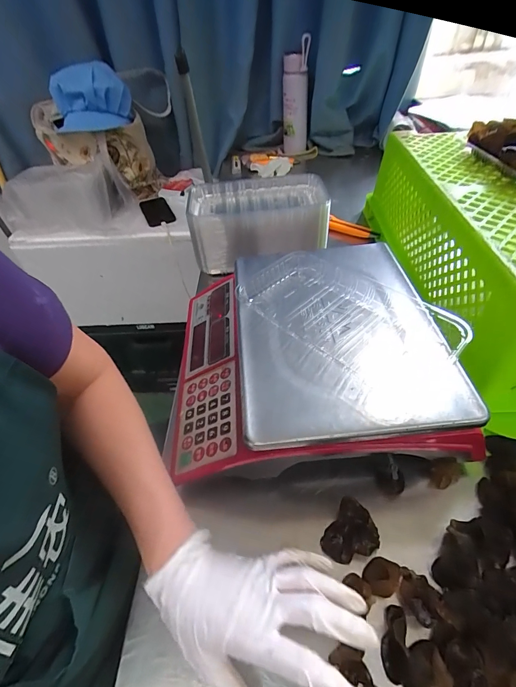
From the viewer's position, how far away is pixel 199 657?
25.1 cm

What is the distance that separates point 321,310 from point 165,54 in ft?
2.173

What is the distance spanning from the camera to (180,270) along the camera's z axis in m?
0.864

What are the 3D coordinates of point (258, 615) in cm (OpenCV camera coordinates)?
(0.0, 19.9, 25.1)

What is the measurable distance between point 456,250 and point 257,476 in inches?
13.24

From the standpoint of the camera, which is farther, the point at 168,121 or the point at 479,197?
the point at 168,121

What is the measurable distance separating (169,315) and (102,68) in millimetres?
594

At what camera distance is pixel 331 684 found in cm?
22.2

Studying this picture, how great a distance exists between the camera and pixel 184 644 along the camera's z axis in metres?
0.256

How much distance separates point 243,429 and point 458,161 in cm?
44.6

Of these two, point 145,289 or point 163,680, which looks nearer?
point 163,680

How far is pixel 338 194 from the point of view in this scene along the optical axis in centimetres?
80.3

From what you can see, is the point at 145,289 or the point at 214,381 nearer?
the point at 214,381

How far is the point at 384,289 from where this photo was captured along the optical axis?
1.265 ft

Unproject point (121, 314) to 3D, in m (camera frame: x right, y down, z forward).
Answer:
(-0.419, -0.089, 1.054)

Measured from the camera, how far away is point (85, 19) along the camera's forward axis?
0.647 meters

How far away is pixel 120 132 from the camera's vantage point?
75.0 centimetres

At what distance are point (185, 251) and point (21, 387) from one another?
27.23 inches

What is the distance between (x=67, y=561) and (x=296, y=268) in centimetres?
38.3

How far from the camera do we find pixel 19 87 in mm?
739

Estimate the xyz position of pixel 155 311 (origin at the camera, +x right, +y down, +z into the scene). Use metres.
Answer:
(-0.308, -0.095, 1.029)

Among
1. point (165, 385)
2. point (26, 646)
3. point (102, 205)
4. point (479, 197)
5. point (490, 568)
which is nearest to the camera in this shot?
point (26, 646)

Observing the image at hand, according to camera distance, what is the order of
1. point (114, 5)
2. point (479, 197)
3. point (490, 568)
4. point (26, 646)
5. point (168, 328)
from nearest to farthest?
point (26, 646)
point (490, 568)
point (479, 197)
point (114, 5)
point (168, 328)
